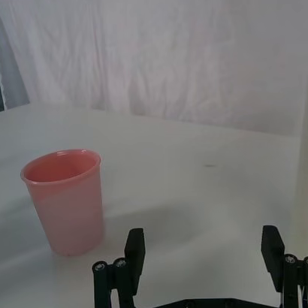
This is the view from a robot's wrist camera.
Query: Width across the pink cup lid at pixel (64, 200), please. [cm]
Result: Approximately 5.7 centimetres.
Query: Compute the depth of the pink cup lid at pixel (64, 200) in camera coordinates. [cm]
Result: Approximately 24.9 centimetres.
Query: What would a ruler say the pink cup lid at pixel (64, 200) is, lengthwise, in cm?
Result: Approximately 10.0 centimetres.
